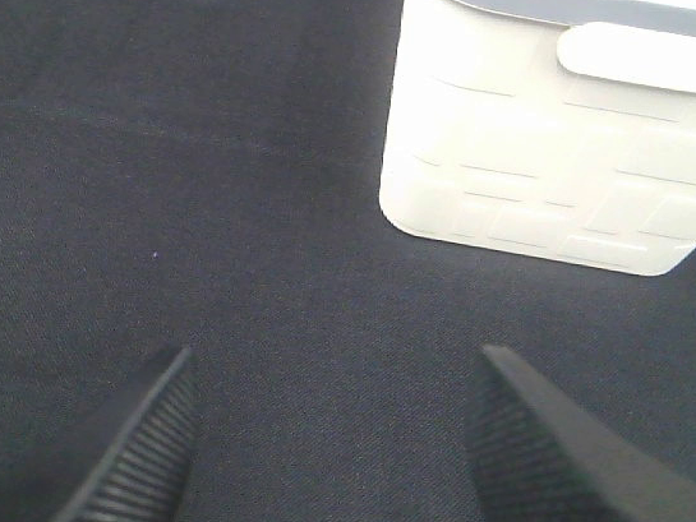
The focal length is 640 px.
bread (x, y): no bread in view
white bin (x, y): x=535, y=160
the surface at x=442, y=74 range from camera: 33.0 centimetres
